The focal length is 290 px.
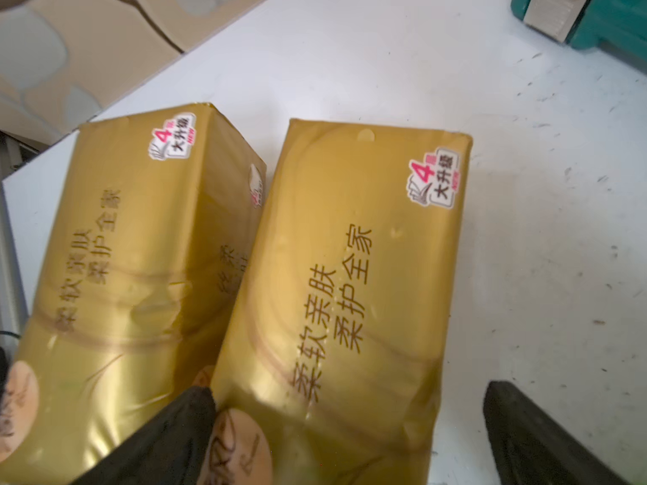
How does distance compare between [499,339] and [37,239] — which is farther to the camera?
[37,239]

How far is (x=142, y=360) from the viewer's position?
112 millimetres

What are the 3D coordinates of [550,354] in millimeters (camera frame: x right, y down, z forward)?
(120, 55, 143)

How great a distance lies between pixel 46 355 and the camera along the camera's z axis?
0.382ft

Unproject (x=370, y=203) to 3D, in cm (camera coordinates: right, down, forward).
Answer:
(1.8, -1.4, 10.9)

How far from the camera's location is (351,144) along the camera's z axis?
4.68 inches

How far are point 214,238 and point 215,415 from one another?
0.069 m

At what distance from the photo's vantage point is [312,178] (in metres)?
0.118

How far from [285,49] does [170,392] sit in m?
0.244

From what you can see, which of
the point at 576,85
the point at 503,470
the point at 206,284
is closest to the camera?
the point at 503,470

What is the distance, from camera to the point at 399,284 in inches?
3.87

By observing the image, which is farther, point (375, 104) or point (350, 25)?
point (350, 25)

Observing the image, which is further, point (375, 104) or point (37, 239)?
point (37, 239)

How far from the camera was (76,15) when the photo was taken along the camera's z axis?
28.1 centimetres

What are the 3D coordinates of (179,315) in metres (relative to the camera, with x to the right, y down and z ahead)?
(-0.056, 0.027, 0.116)

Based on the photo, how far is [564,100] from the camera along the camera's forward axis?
17.8 centimetres

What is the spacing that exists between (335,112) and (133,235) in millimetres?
153

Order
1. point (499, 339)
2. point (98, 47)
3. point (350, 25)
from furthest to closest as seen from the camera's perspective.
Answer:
point (98, 47) → point (350, 25) → point (499, 339)

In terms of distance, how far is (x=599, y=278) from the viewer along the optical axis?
0.148 meters

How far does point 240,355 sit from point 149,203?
75 mm

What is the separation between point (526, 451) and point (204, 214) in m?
0.137

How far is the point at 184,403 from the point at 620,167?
250 millimetres

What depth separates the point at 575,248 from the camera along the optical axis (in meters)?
0.154
